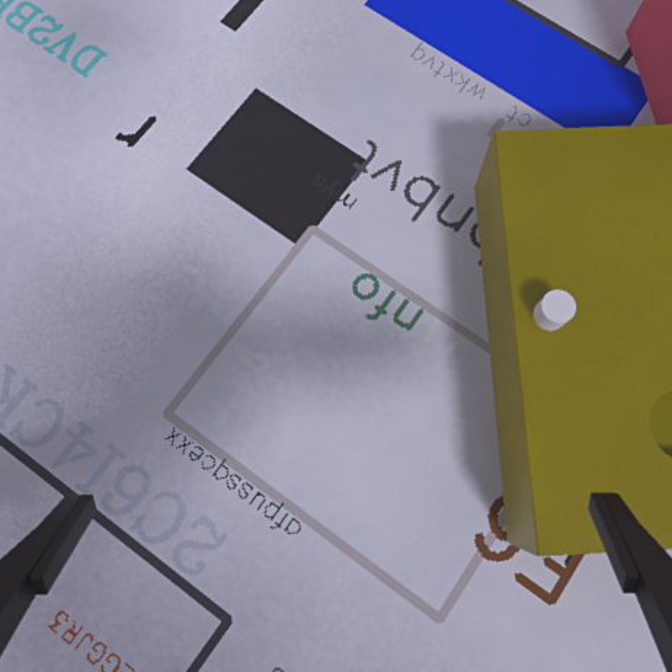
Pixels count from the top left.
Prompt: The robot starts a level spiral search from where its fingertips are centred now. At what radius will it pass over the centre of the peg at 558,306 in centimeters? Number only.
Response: 8.0

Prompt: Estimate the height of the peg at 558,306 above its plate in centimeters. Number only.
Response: 1.0

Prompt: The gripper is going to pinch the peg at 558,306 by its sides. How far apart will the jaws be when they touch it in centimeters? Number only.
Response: 1.0

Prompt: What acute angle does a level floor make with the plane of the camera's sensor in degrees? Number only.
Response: 13

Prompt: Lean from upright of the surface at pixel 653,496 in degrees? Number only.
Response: 90

